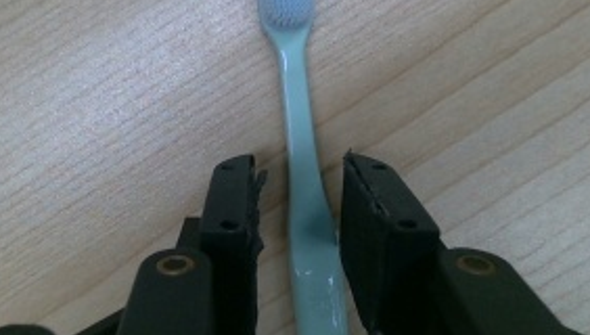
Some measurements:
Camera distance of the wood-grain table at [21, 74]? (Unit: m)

0.106

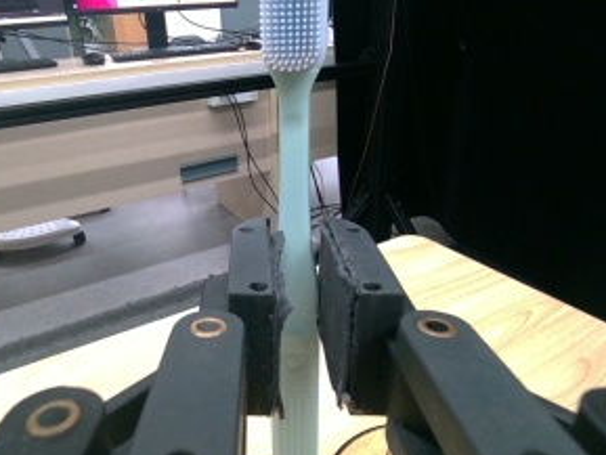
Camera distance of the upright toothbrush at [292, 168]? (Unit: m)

0.103

